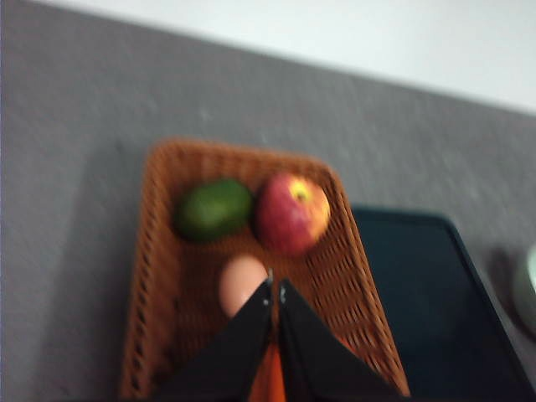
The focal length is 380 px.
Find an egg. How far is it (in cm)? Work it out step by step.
Position in the image: (239, 282)
Endpoints: (220, 301), (256, 259)
Apparent size = √((256 − 220)² + (301 − 259)²) = 55 px
Physical size ≈ 4.8 cm
Depth = focal length × physical size / apparent size = 380 × 4.8 / 55 = 33.2 cm
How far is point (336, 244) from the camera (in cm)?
37.5
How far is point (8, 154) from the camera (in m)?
0.376
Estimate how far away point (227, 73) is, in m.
0.585
